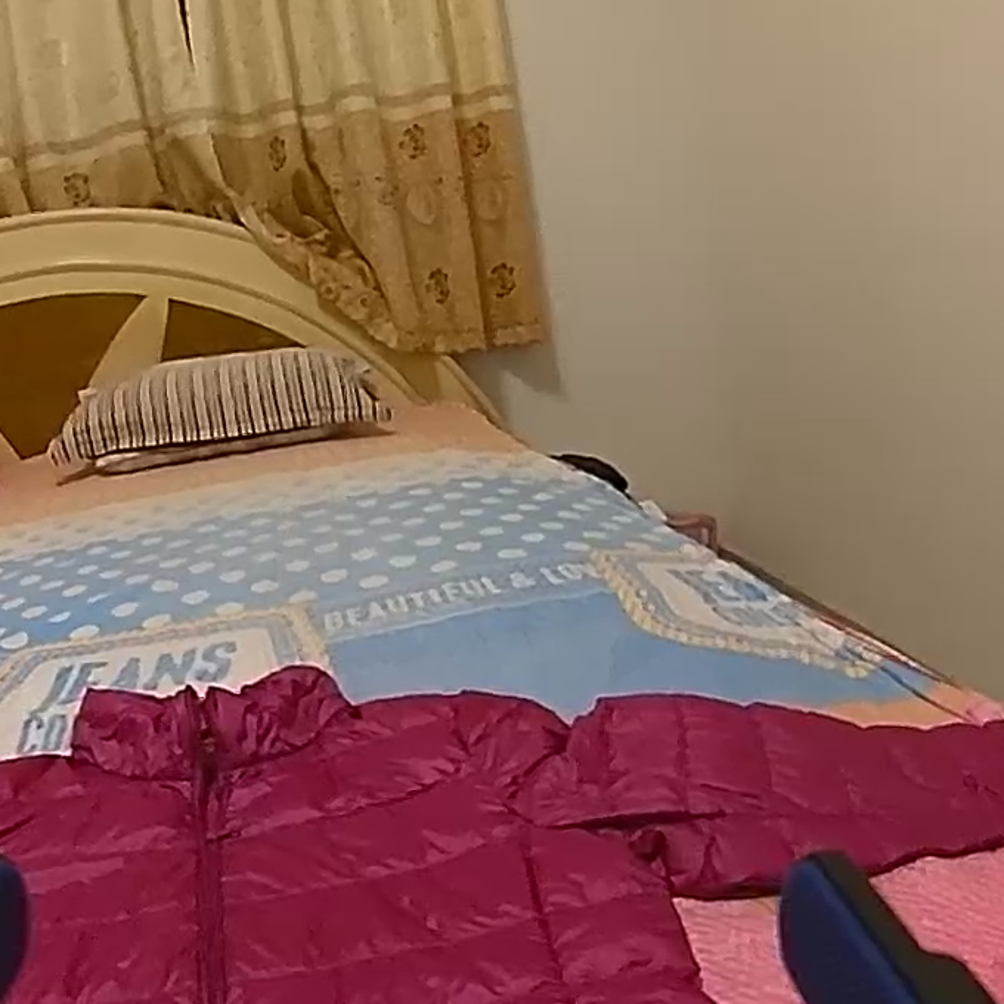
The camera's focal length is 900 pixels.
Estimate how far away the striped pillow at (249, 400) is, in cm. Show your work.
Physical span ≈ 59.1 cm
Edges: (60, 431), (369, 381)
Apparent span = √((369 − 60)² + (431 − 381)²) = 313 px
Depth = focal length × physical span / apparent span = 900 × 59.1 / 313 = 169.9 cm
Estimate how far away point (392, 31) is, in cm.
174.9
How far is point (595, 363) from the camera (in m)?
2.145
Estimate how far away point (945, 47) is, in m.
1.097
